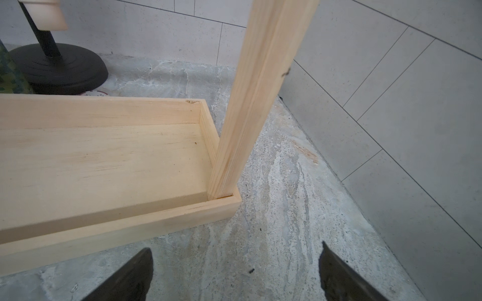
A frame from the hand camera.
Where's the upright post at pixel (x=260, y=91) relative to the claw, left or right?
Pretty sure it's right.
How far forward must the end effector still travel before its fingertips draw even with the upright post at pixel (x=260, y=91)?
Approximately 0.028 m.
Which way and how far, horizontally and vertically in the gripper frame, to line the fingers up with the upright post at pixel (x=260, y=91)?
It's 0.013 m to the right and 0.078 m up in the gripper's frame.
